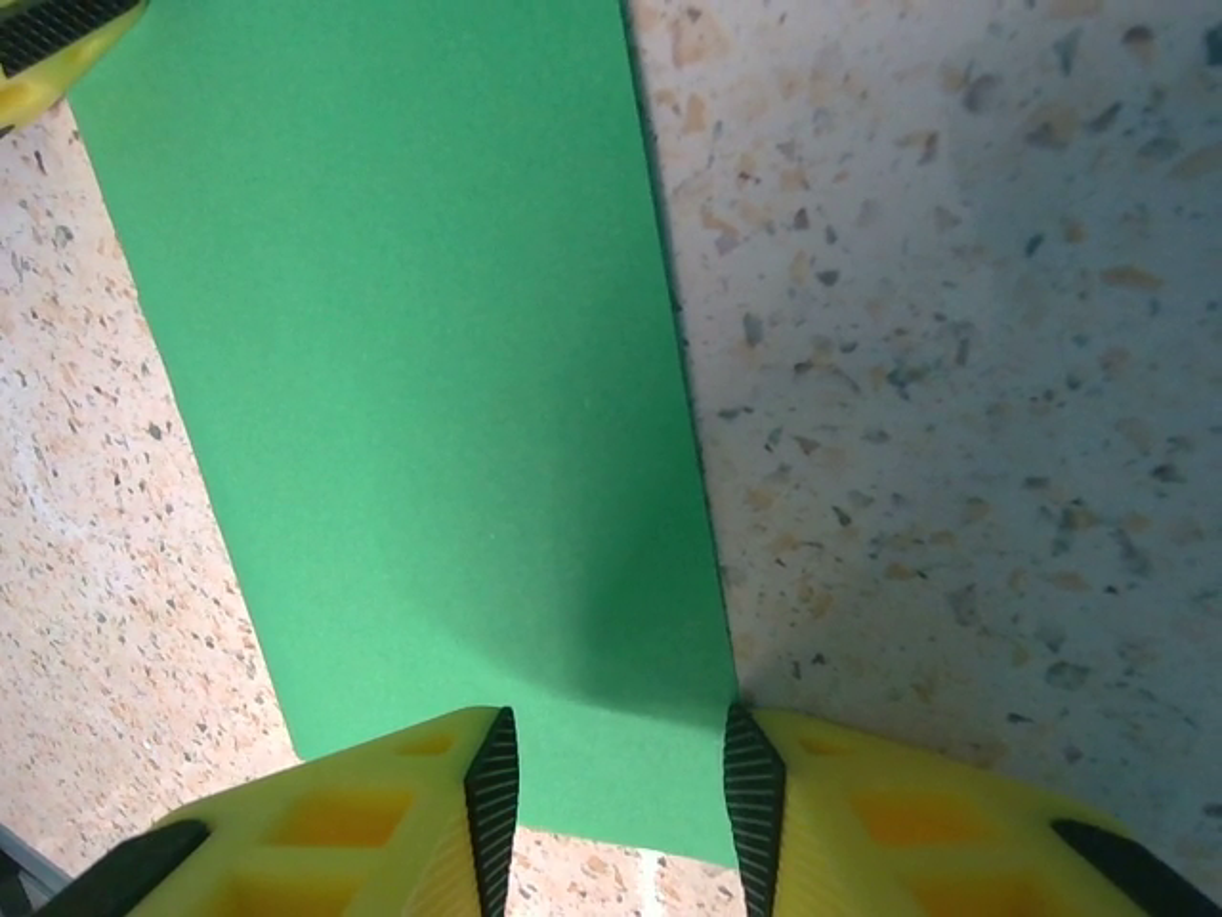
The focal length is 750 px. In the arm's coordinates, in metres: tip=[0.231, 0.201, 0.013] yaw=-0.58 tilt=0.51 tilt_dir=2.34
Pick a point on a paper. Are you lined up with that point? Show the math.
Paper: pixel (403, 344)
Where the gripper would land: (649, 712)
Offset right in the picture ≈ -0.035 m
Offset up in the picture ≈ 0.046 m
Picture right, in the arm's axes = (cos(yaw), sin(yaw)) = (cos(-0.58), sin(-0.58)) = (0.836, -0.548)
Picture up, in the arm's axes = (-sin(yaw), cos(yaw)) = (0.548, 0.836)
Move = offset right * picture right + offset up * picture up = -0.035 * (0.836, -0.548) + 0.046 * (0.548, 0.836) = (-0.004, 0.058) m
Target = tip + move = (0.231, 0.201) + (-0.004, 0.058) = (0.227, 0.259) m
Distance to move = sqrt((-0.004)^2 + 0.058^2) = 0.058 m
Lined up (within 0.02 m)? 0.058 >= 0.02, so no
